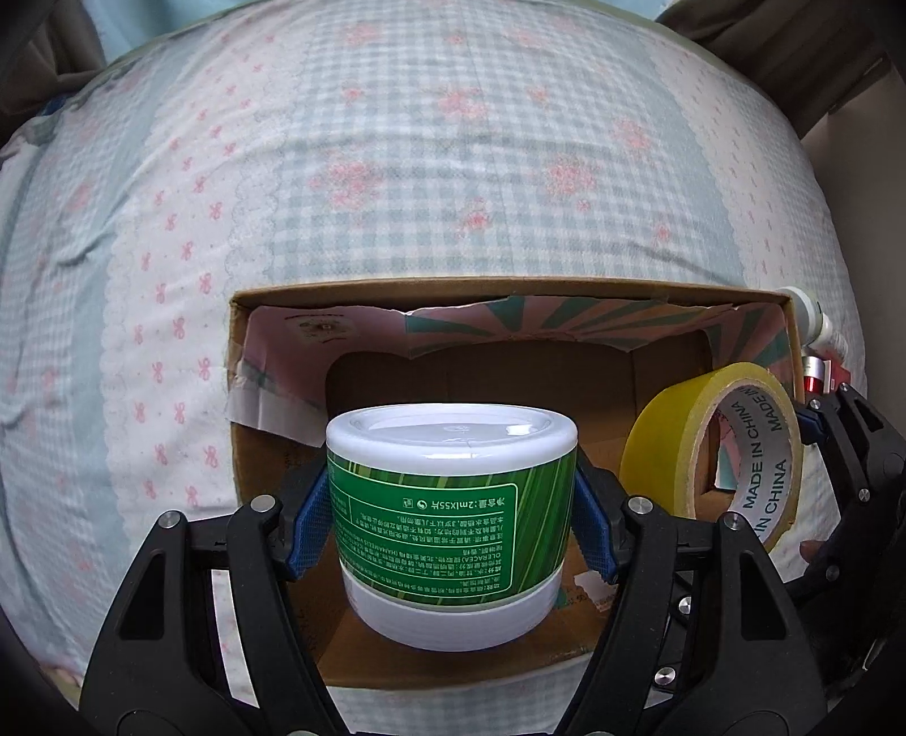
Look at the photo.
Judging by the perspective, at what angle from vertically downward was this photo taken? Roughly 7 deg
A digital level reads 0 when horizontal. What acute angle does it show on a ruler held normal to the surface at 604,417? Roughly 87 deg
